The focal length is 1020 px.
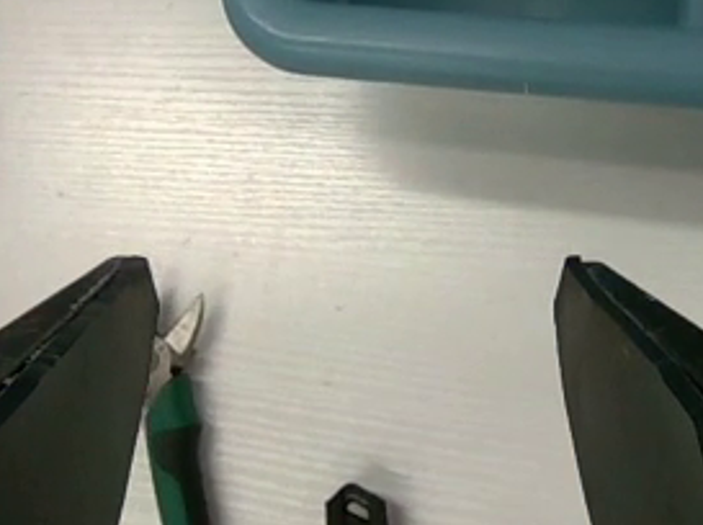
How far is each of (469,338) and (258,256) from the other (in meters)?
0.080

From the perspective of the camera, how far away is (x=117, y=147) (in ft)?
1.253

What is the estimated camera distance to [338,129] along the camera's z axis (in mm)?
361

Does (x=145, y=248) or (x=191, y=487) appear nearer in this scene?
(x=191, y=487)

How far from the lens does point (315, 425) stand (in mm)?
351

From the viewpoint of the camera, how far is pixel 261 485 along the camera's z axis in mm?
353

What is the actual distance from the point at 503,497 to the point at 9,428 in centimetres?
25.9

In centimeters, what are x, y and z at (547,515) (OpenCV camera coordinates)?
(6.1, 7.8, 32.9)

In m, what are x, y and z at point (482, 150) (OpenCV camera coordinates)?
(0.045, -0.039, 0.348)

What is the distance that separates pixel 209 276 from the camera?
1.203 feet

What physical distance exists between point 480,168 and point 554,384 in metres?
0.076

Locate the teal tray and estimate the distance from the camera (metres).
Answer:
(565, 42), 0.253 metres

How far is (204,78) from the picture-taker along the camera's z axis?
37.6 cm

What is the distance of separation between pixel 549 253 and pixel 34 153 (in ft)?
0.653

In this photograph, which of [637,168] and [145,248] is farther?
[145,248]

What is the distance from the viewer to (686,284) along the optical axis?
32.7cm

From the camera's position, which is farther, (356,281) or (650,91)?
(356,281)

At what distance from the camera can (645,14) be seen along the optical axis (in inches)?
12.64
